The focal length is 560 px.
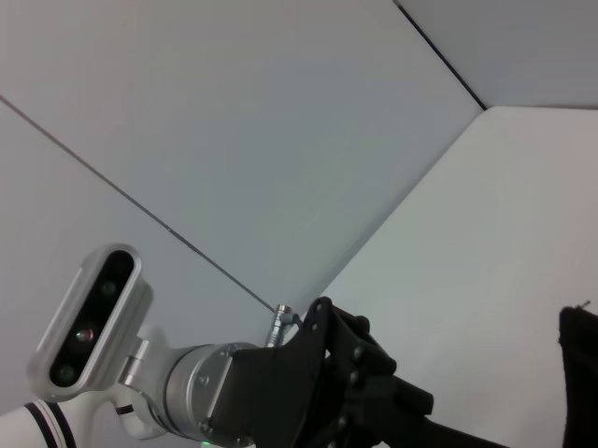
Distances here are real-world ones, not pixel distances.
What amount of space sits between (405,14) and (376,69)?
0.08m

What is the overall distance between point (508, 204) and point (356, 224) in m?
0.23

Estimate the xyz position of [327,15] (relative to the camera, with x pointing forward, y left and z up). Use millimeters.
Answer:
(696, -27, 257)

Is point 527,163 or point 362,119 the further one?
point 362,119

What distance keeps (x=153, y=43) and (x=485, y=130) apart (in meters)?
0.42

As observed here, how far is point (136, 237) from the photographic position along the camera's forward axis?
2.267 feet

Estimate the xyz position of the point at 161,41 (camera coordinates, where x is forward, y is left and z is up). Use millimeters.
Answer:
(645, 163, 209)

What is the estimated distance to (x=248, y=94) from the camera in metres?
0.69

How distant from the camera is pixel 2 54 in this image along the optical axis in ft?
1.98

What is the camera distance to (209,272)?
0.73 m

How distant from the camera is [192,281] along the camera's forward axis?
728mm

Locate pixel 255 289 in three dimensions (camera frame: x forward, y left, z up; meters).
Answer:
(0.757, 0.067, -0.086)

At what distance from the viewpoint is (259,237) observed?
2.428ft

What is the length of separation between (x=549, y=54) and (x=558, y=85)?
44mm

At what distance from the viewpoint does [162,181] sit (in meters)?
0.68

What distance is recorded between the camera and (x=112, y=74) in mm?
638

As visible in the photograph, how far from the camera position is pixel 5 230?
64.5cm

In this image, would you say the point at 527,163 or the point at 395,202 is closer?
the point at 527,163

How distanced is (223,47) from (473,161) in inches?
13.08

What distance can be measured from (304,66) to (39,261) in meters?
0.39

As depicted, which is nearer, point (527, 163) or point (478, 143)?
point (527, 163)
